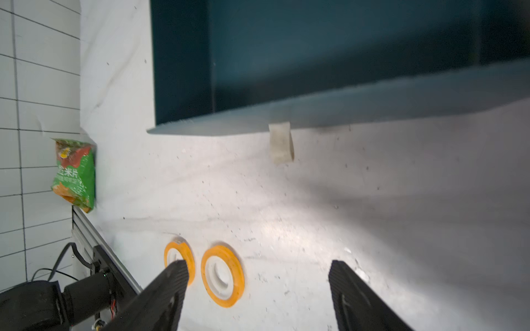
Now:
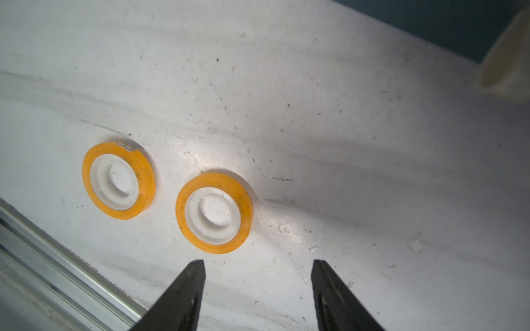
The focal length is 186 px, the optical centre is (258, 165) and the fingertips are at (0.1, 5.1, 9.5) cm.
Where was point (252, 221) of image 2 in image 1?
[244, 277]
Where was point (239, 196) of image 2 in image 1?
[228, 258]
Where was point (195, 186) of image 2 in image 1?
[206, 257]
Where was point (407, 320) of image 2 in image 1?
out of view
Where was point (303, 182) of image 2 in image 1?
[260, 239]
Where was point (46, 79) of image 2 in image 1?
[151, 216]
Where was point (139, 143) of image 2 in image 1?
[184, 238]
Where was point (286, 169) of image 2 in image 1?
[248, 232]
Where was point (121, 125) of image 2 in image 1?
[176, 230]
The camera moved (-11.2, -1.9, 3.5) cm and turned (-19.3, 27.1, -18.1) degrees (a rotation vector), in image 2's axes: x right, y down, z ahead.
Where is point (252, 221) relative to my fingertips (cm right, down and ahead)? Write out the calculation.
Same point in image 1: (244, 277)
Lens distortion: small
Without the rotation = (244, 277) rotated by (19.3, -27.1, 18.1) degrees = (125, 192)
Shift in x = 125 − 252 = -127 px
Pixels from centre = 125 − 258 = -133 px
Depth = (focal length × move right − pixels from centre × move ahead) ÷ shift = (186 × (-11.2) − (-133) × 3.5) ÷ (-127) = (-2083.2 − (-465.5)) ÷ (-127) = -1617.7 ÷ (-127) = 12.7 cm
Right of the camera ≈ -0.4 cm
Down from the camera ≈ 3.6 cm
Offset = (right, down, depth) − fingertips = (-0.4, 3.6, 12.7) − (0.1, 5.1, 9.5) = (-0.5, -1.5, 3.2) cm
Would closing now pinch that exact spot? no
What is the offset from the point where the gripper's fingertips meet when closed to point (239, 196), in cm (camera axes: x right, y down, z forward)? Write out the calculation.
Same point in image 1: (228, 258)
Lens distortion: small
Without the rotation = (228, 258) rotated by (19.3, -27.1, 18.1) degrees = (108, 171)
Shift in x = 108 − 239 = -131 px
Pixels from centre = 108 − 258 = -150 px
Depth = (focal length × move right − pixels from centre × move ahead) ÷ shift = (186 × (-11.2) − (-150) × 3.5) ÷ (-131) = (-2083.2 − (-525)) ÷ (-131) = -1558.2 ÷ (-131) = 11.9 cm
Right of the camera ≈ -1.2 cm
Down from the camera ≈ 1.8 cm
Offset = (right, down, depth) − fingertips = (-1.2, 1.8, 11.9) − (0.1, 5.1, 9.5) = (-1.3, -3.3, 2.4) cm
Would closing now pinch that exact spot? no
